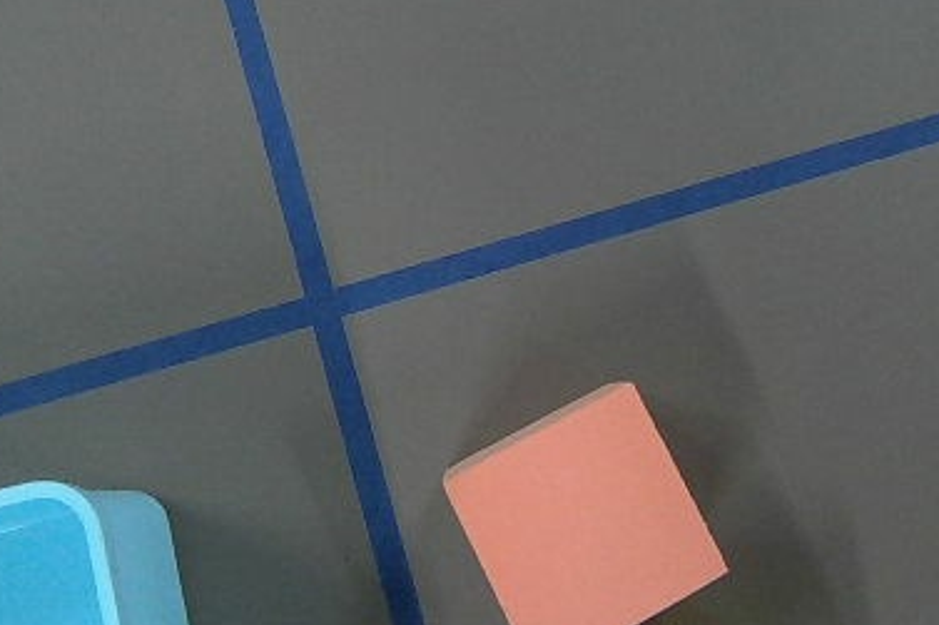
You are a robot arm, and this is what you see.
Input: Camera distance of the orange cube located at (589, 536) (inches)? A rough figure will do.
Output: 13
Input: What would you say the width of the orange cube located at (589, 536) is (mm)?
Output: 61
